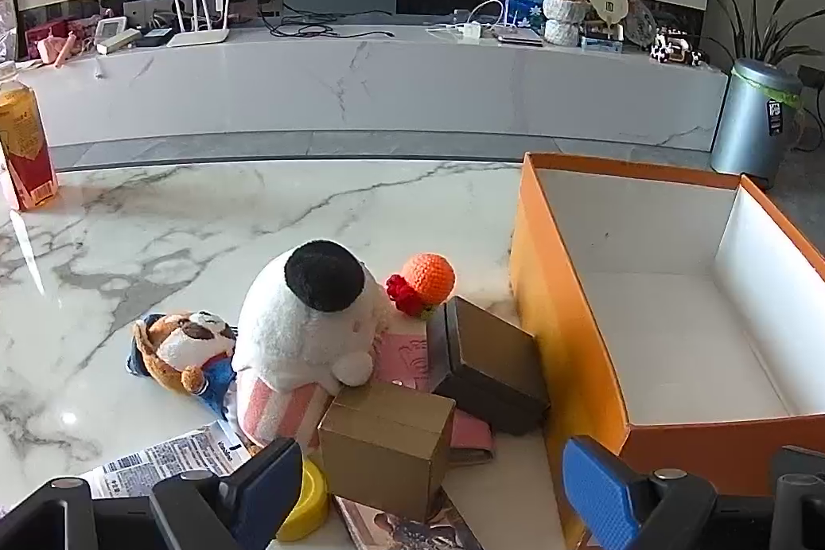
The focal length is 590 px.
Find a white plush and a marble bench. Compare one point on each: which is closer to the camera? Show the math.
White plush: at (306, 324), depth ≈ 26.4 cm
Marble bench: at (156, 219), depth ≈ 55.7 cm
Depths: 26.4 < 55.7
Closer to the camera: white plush
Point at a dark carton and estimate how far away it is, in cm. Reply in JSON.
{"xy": [491, 367], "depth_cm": 34.2}
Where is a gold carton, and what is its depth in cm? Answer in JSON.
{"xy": [386, 451], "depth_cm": 26.2}
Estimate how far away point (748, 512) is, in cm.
8.7
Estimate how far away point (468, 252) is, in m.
0.535
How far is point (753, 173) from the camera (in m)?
1.656
